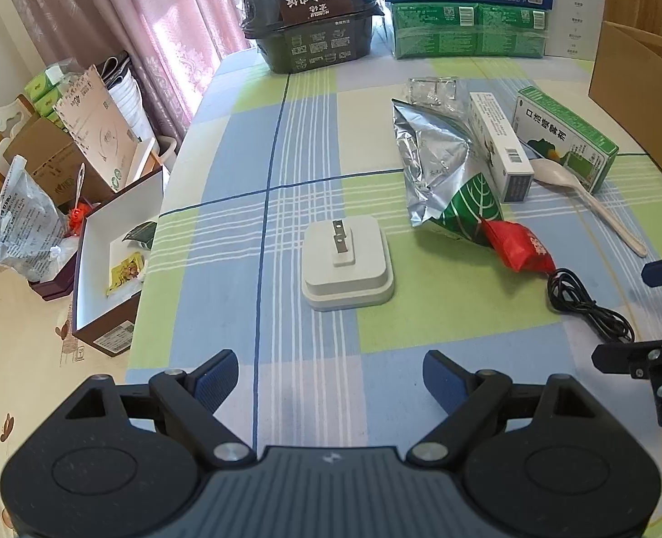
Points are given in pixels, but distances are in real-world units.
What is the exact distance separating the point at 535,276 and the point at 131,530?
0.845 feet

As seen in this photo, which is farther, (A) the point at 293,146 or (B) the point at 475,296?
(A) the point at 293,146

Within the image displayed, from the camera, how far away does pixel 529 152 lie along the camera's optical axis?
294mm

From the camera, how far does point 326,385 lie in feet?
0.66

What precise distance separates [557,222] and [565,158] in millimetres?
77

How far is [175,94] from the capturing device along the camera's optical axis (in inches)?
47.04

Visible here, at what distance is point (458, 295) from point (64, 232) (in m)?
0.98

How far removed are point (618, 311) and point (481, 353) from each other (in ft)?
0.39

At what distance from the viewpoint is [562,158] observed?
263mm

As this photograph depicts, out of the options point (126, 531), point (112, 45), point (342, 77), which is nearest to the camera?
point (126, 531)

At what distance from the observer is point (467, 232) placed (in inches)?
8.73

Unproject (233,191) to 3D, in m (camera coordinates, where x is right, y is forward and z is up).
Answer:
(-0.092, 0.313, 0.074)

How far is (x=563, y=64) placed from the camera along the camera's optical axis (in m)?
0.41

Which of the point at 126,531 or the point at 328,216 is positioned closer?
the point at 126,531

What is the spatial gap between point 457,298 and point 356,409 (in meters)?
0.10

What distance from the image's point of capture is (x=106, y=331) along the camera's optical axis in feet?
1.66

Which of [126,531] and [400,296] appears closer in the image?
[126,531]

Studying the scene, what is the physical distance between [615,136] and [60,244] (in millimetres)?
1138

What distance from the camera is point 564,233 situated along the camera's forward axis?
0.23m

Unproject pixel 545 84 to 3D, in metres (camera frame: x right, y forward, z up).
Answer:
(0.301, 0.369, 0.266)

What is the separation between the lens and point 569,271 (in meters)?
0.20

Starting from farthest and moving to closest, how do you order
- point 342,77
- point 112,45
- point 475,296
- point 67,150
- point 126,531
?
1. point 112,45
2. point 67,150
3. point 342,77
4. point 475,296
5. point 126,531

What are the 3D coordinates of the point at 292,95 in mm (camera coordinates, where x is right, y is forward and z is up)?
(-51, 406, 225)
